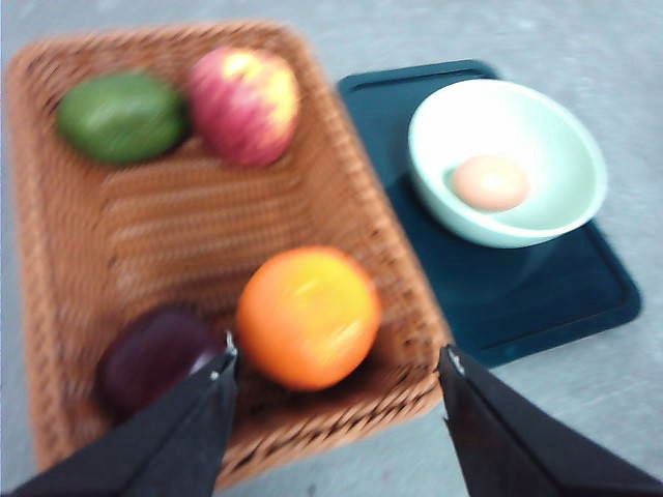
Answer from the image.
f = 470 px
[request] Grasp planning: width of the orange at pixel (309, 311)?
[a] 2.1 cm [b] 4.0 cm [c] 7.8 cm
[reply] c
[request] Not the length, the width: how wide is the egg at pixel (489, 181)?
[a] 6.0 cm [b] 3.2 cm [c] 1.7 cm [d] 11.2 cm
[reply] a
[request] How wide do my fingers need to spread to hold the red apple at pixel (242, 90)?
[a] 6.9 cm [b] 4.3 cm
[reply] a
